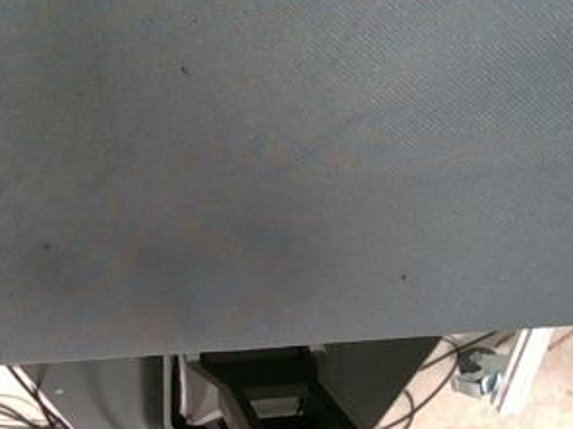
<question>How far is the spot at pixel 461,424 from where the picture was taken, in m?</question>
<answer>1.539 m.</answer>
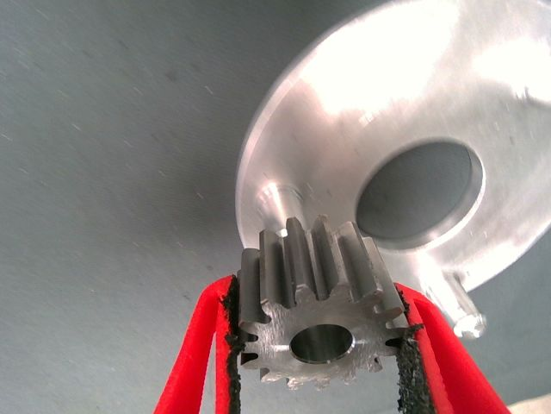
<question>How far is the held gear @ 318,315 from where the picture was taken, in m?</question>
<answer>0.074 m.</answer>
